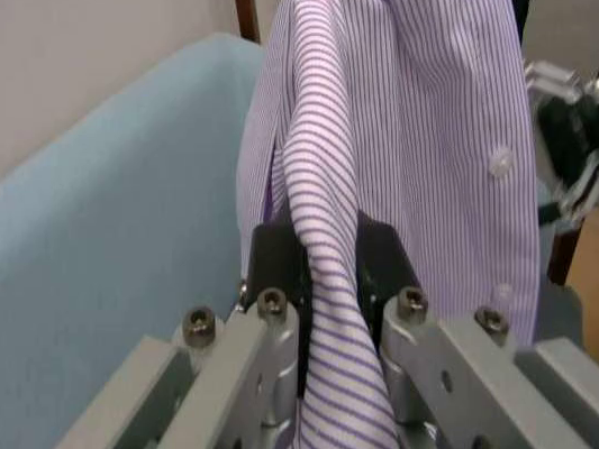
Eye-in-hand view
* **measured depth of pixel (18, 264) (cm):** 40.8
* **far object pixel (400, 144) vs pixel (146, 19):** pixel (146, 19)
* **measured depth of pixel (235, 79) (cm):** 75.8
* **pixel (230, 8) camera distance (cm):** 86.9
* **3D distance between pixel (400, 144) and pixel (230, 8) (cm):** 80.1
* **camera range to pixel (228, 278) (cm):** 77.9
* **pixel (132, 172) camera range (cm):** 54.7
